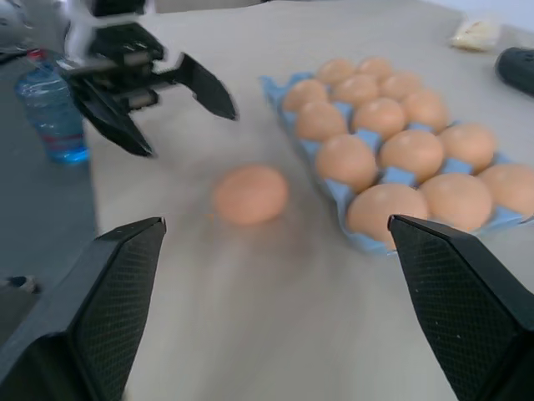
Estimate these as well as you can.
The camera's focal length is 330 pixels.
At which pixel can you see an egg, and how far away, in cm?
(x=251, y=193), 20.9cm
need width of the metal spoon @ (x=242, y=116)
I don't see the metal spoon anywhere in the frame.
